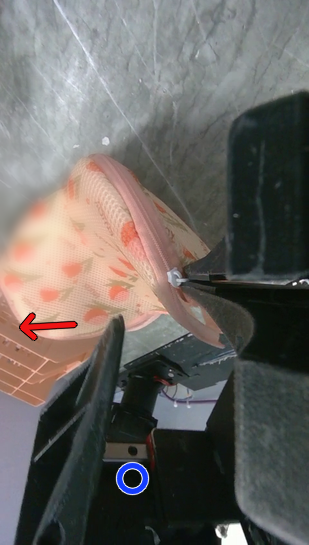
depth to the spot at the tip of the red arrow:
38.3 centimeters
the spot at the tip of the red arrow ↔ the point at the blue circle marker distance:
28.6 centimeters
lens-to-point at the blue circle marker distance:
15.5 centimeters
